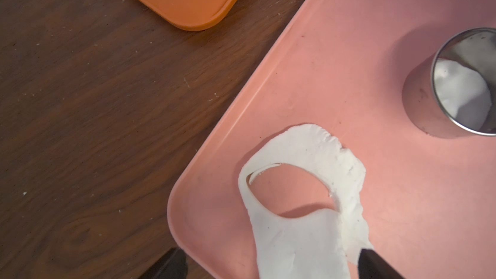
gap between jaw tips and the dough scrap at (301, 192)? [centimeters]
The dough scrap at (301, 192) is 7 centimeters away.
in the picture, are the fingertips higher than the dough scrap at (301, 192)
No.
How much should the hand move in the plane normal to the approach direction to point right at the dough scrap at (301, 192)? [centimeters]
It's 3 centimeters to the right and 3 centimeters down.
